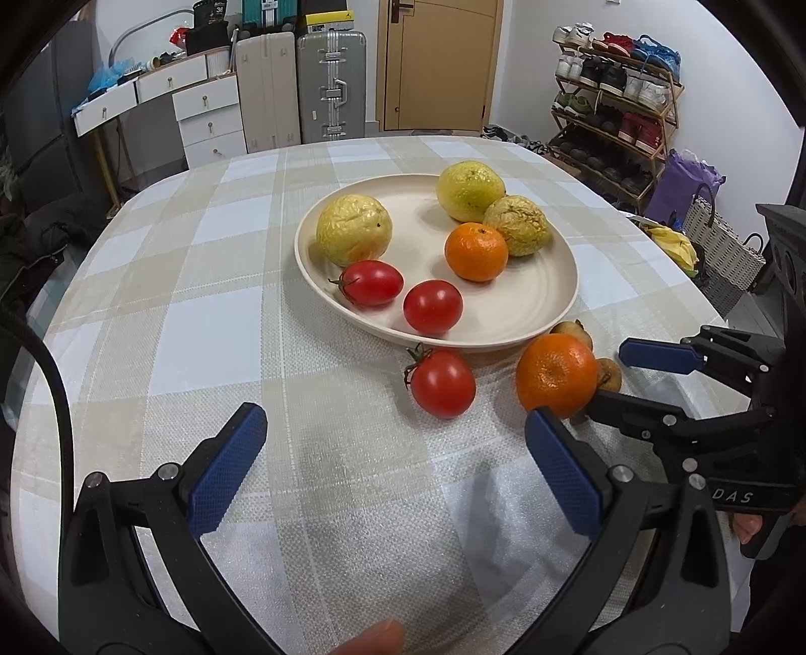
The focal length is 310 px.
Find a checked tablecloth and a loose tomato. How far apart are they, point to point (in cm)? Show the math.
Checked tablecloth: at (202, 342), depth ~ 21.1 cm
Loose tomato: at (442, 383), depth ~ 16.7 cm
Difference across the image ~ 18.0 cm
Depth difference = 21.1 - 16.7 = 4.4 cm
Distance = sqrt(difference across the image**2 + depth difference**2) = sqrt(18.0**2 + 4.4**2) = 18.5 cm
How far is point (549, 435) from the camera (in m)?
0.088
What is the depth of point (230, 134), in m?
1.467
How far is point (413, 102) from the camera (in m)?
2.429
